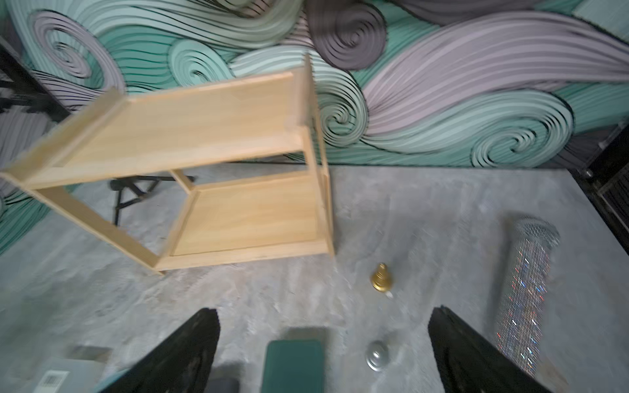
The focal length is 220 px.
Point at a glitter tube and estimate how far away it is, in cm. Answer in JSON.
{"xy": [536, 235], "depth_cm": 31.8}
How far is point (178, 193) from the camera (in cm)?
49.7
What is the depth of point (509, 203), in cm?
37.4
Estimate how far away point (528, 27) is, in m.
0.31
